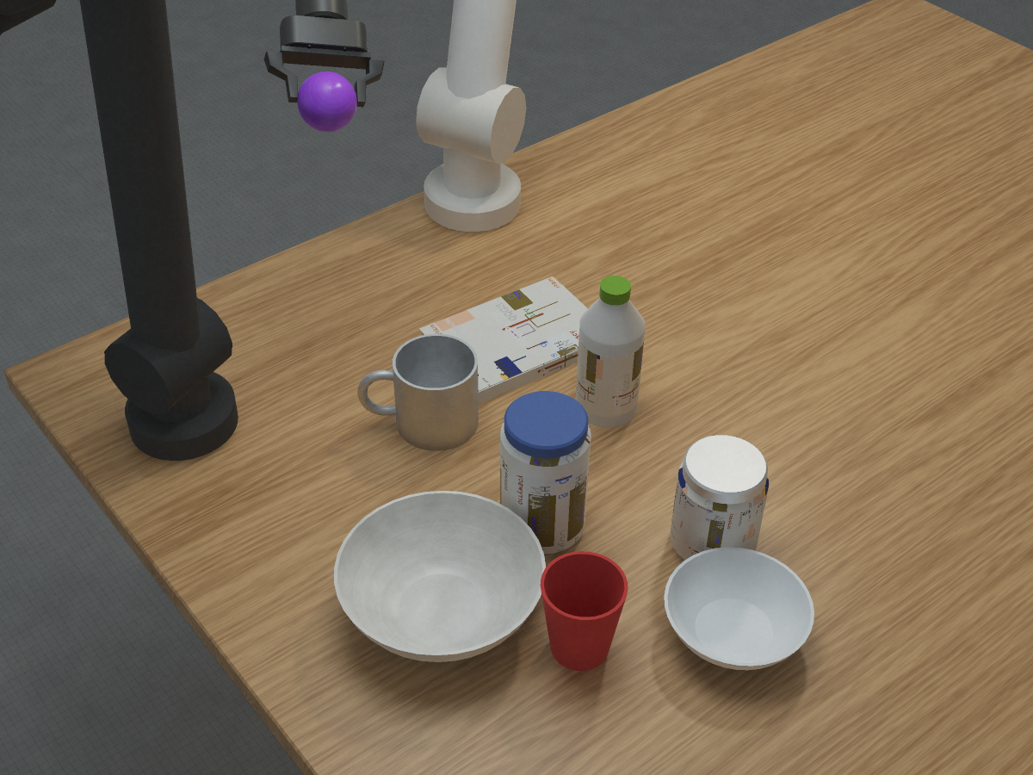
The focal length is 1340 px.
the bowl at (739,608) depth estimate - 1.20 metres
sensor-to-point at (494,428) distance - 1.37 metres
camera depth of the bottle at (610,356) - 1.31 metres
